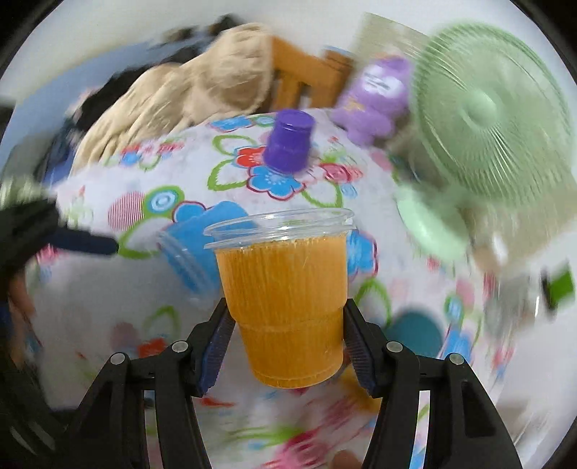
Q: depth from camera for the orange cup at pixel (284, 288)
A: 0.084 m
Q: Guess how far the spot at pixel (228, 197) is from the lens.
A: 0.263 m
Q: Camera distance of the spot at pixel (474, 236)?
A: 0.334 m
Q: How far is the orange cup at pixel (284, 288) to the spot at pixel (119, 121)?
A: 0.541 m
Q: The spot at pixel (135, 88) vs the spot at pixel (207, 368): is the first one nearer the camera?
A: No
